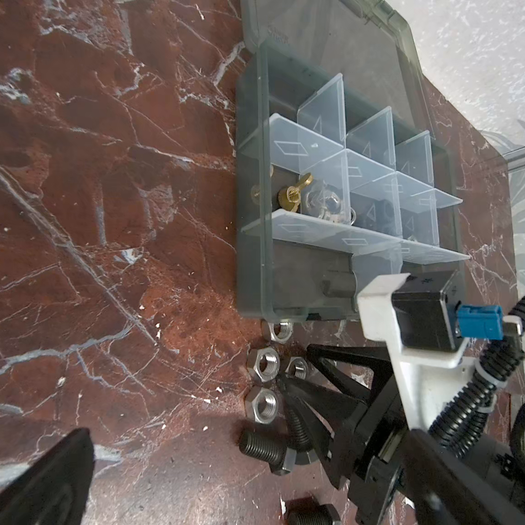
In the image, which vertical direction moves the gripper away from the containers near (367, 137)?

Down

Is the claw left of the containers near (367, 137)? Yes or no?

Yes

Hey, is the brass wing nut near (293, 192) more than 17 in away from the gripper's fingertips if you measure in a straight line? Yes or no?

No

Moving the gripper 17 in ahead, are its fingertips carried past the containers near (367, 137)? Yes or no?

Yes

